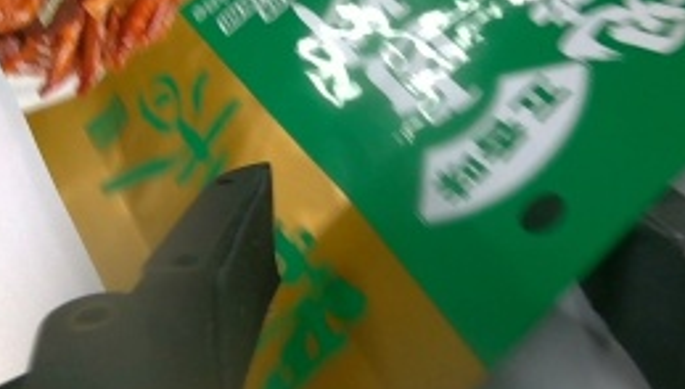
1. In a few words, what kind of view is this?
A blurry close-up of printed packaging
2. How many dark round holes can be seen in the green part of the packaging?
There is one dark round hole in the green part.
3. How distant is the packet at (480, 51) from the spot at (562, 35)?
1.7 cm
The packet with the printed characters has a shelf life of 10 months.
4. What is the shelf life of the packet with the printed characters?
The packet has a shelf life of 10 months.
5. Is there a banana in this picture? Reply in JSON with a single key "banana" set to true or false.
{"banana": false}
